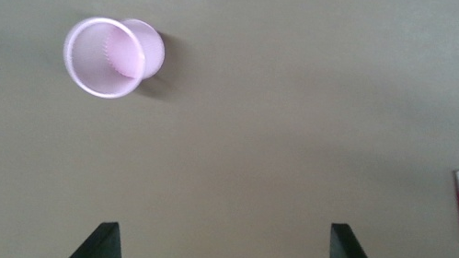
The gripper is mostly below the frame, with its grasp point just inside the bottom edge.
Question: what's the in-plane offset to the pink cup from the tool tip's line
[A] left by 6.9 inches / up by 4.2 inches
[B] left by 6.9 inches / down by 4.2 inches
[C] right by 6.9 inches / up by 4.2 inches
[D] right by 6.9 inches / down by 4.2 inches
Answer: [A] left by 6.9 inches / up by 4.2 inches

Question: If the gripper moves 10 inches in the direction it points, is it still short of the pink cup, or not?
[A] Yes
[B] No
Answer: [A] Yes

